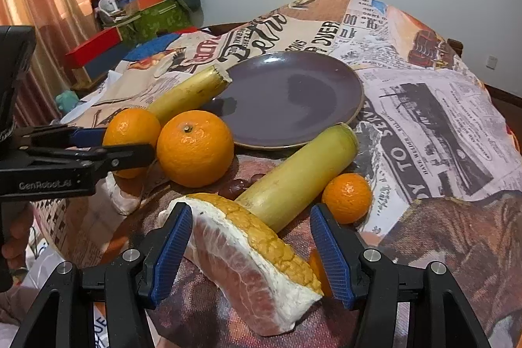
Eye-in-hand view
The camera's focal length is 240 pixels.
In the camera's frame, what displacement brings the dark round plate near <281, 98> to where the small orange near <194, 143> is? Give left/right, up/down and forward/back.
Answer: 7.9 cm to the left, 5.8 cm down, 10.7 cm back.
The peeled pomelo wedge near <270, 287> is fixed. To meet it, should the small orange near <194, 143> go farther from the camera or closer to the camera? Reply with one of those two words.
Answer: Closer.
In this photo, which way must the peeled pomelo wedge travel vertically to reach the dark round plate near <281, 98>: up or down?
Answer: Up.
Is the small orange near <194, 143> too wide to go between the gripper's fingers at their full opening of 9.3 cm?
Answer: No.
